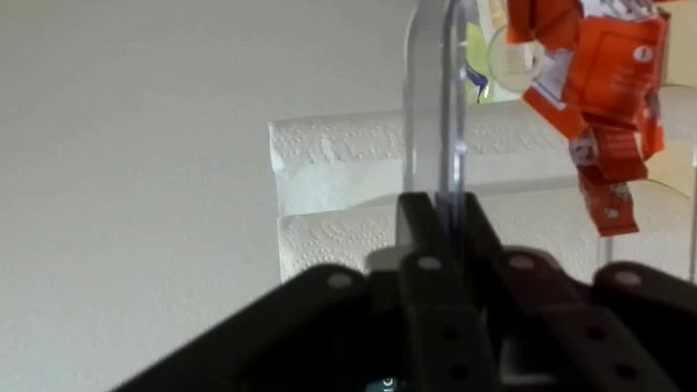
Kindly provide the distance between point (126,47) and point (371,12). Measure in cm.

42.2cm

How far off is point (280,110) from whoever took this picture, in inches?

40.5in

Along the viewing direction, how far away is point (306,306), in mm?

113mm

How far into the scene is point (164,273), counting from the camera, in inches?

35.4in

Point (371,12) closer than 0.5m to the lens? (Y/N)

N

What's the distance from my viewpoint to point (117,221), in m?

0.927m

